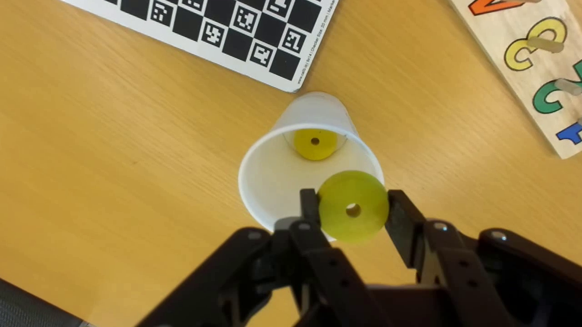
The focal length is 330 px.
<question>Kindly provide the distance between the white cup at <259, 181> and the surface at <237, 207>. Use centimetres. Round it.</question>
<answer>13 cm.</answer>
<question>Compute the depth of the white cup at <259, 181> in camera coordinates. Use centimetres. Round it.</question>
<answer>23 cm.</answer>
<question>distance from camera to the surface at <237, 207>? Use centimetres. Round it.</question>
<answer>35 cm.</answer>
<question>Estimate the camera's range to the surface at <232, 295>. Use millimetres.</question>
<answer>96 mm.</answer>
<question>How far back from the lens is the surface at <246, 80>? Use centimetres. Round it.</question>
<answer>28 cm.</answer>
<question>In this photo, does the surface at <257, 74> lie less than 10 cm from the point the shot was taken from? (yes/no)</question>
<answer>No.</answer>
